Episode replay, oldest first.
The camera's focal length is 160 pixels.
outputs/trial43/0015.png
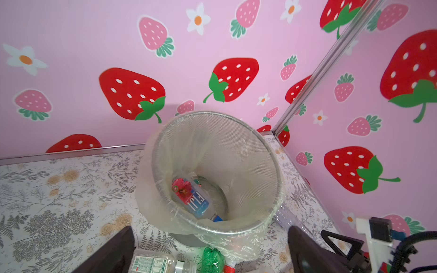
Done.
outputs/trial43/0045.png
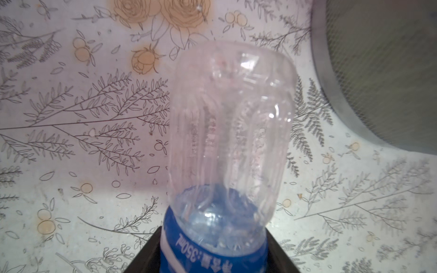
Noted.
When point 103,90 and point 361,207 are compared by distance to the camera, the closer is point 103,90.
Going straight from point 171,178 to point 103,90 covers 8 cm.
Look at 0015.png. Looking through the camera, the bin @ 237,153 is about 45 cm away.
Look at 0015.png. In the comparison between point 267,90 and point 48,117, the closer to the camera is point 48,117.
